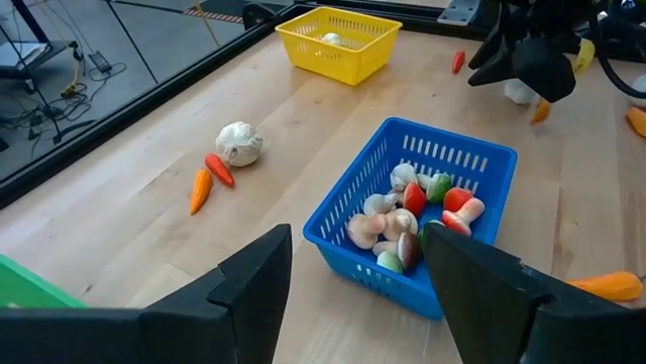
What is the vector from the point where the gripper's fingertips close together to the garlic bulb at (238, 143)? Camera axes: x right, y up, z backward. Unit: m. (-0.098, 0.062, -0.221)
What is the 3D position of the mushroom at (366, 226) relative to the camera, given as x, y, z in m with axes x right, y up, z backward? (0.033, -0.033, -0.259)
